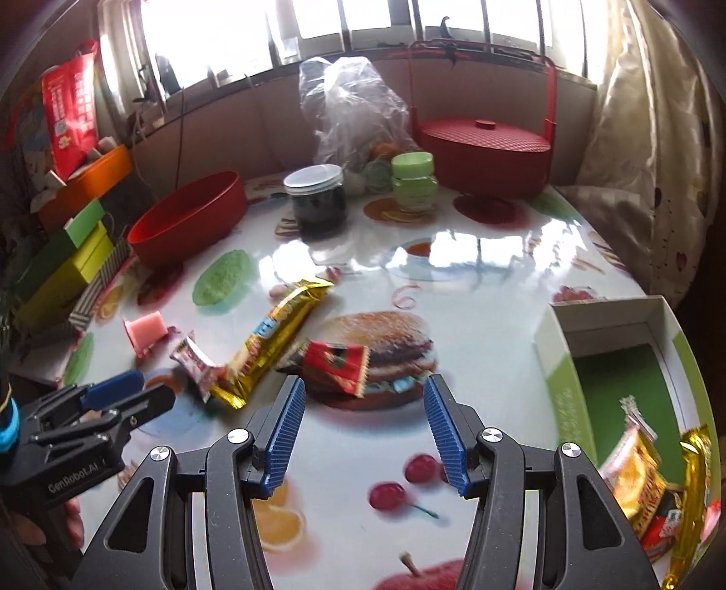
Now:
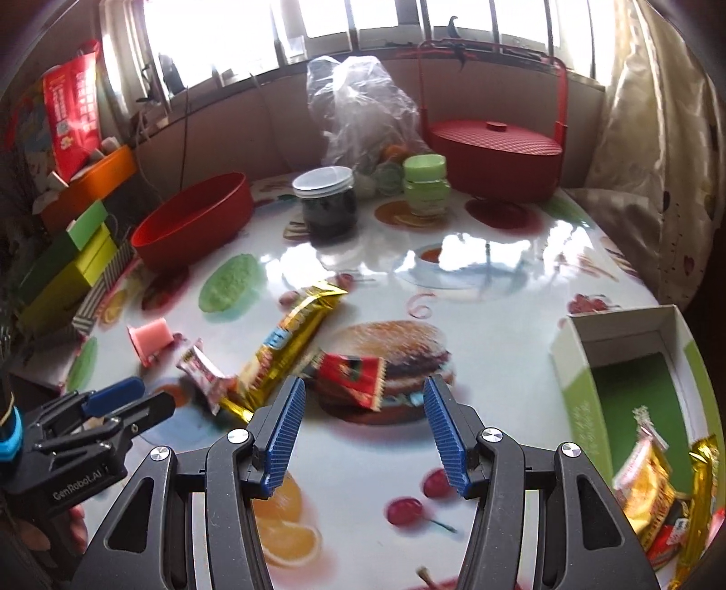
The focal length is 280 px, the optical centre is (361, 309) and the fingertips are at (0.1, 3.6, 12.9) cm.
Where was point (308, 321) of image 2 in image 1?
[296, 311]
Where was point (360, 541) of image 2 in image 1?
[343, 526]
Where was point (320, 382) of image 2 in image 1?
[306, 369]
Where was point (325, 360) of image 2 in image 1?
[311, 348]
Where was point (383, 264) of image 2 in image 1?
[372, 259]
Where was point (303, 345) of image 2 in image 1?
[291, 335]
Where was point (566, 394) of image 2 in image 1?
[550, 382]
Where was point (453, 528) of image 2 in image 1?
[435, 513]
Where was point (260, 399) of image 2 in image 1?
[248, 385]
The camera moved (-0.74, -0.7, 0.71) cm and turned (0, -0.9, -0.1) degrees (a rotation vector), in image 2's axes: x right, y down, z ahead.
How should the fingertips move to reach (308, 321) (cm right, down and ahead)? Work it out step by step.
Match in image 1: (296, 311)
Lens distortion: small
Without the rotation = (296, 311) rotated by (0, 0.9, 0.1) degrees = (301, 311)
Shift in y = 311 - 321 = -10 px
Pixels from centre = 311 - 309 = 2 px
Depth = (focal length * move down - pixels from centre * move ahead) / shift = (280 * (-0.7) - 2 * 0.71) / (-10) = (-196 - 1.42) / (-10) = -197.42 / (-10) = 19.7 cm
Right of the camera = (x - centre x) * depth / focal length = (308 - 361) * 19.7 / 280 = -3.7 cm
Down from the camera = (y - centre y) * depth / focal length = (321 - 309) * 19.7 / 280 = 0.8 cm
From the fingertips = (right, down, depth) - fingertips = (-3.7, 0.8, 19.7) - (0.1, 3.6, 12.9) = (-3.8, -2.8, 6.8) cm
If I closed now, would that point be between the fingertips? no
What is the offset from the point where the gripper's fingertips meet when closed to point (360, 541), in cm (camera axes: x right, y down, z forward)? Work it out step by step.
Match in image 1: (343, 526)
Lens distortion: too large to triangulate
Estimated depth ≈ 11.6 cm
Right of the camera ≈ -0.1 cm
Down from the camera ≈ 13.0 cm
From the fingertips = (right, down, depth) - fingertips = (-0.1, 13.0, 11.6) - (0.1, 3.6, 12.9) = (-0.2, 9.4, -1.3) cm
If I closed now, would that point be between the fingertips? no
